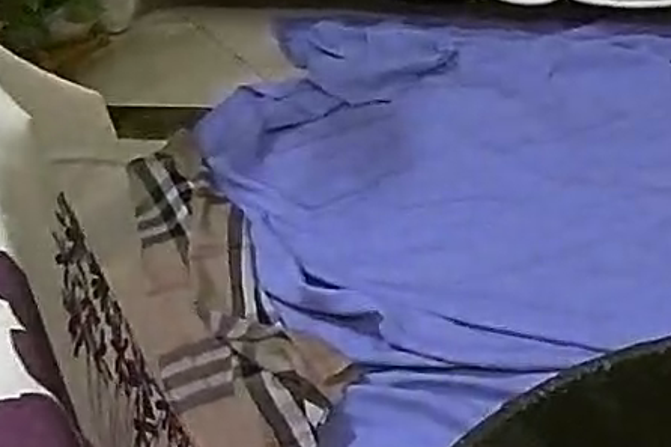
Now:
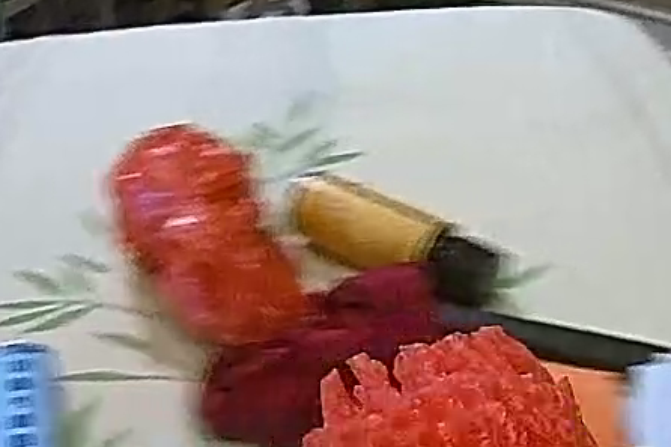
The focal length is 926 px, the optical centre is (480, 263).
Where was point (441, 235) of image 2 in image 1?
out of view
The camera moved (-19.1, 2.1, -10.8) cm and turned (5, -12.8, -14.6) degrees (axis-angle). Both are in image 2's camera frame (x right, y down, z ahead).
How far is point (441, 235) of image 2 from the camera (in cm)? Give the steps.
In image 1: out of view, so can't triangulate
Depth ≈ 27.7 cm
